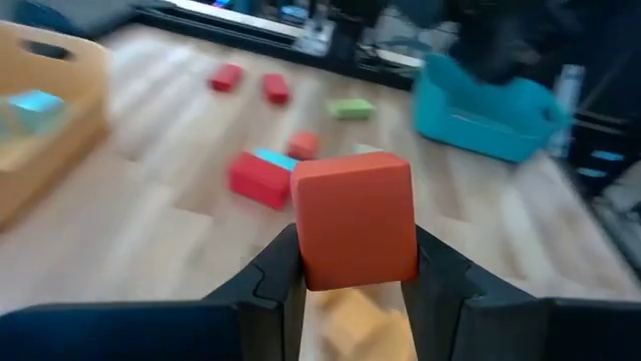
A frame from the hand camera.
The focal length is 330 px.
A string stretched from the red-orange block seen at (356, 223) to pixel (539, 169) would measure 51 cm.
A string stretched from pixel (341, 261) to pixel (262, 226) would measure 23 cm.
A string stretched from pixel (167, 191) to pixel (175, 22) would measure 40 cm.
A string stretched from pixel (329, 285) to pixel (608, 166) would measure 77 cm.
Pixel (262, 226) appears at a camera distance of 30 cm.
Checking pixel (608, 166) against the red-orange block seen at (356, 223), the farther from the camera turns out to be pixel (608, 166).
